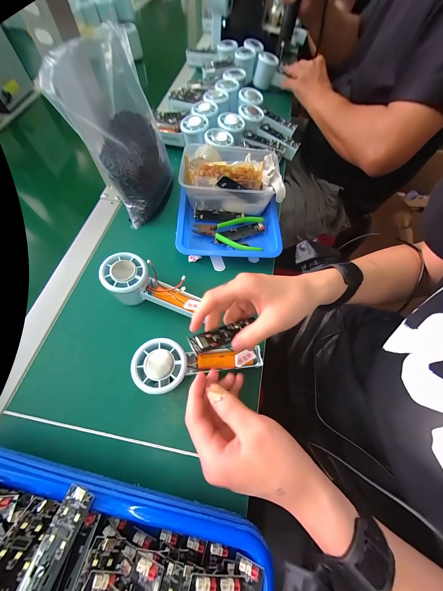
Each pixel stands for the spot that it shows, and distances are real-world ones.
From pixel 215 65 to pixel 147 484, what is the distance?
0.95m

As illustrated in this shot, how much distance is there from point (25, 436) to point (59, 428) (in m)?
0.03

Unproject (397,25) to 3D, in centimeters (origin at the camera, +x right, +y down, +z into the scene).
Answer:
(34.6, -53.2, 41.3)

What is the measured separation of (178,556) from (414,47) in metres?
0.77

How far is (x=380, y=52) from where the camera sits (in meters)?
0.45

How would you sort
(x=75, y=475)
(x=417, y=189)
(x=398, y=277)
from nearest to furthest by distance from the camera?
(x=75, y=475), (x=398, y=277), (x=417, y=189)

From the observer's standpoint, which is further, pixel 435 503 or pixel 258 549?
pixel 435 503

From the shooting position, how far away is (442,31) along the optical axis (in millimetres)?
333

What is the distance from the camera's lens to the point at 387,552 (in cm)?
15.9

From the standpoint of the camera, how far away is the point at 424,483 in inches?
8.31

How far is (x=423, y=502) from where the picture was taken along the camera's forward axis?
0.679 ft

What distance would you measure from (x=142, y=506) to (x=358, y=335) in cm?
35.5

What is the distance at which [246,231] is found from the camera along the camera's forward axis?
37.7cm

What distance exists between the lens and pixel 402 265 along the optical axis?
0.967 feet

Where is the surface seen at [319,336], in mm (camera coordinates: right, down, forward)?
(164, 70, 352)

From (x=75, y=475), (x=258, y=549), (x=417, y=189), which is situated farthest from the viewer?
(x=417, y=189)

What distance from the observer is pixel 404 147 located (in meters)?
0.39

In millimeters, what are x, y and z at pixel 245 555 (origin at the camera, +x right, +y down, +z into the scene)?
(20, 219, 177)

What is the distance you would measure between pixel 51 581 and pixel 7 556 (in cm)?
3.7

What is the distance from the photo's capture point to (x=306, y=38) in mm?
861

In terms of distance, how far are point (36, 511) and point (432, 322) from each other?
38.5 centimetres

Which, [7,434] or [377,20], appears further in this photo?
[377,20]
